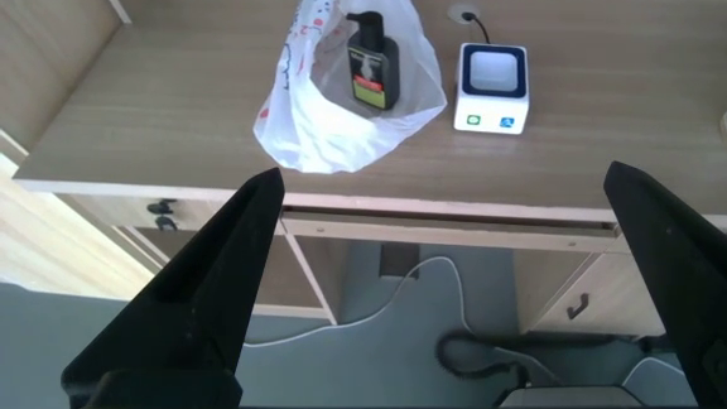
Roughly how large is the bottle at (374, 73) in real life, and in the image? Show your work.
Real size ≈ 12.9 cm
Edges: (371, 11), (376, 107)
Size in the image = √((376 - 371)² + (107 - 11)²) = 96 px
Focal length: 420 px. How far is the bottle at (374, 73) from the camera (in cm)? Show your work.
Distance = focal length × real size / size in the image = 420 × 12.9 / 96 = 56.4 cm
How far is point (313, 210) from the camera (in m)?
0.62
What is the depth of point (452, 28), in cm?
71.4
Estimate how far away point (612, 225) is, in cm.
59.5
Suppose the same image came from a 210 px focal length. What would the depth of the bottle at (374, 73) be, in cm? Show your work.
Distance = focal length × real size / size in the image = 210 × 12.9 / 96 = 28.2 cm
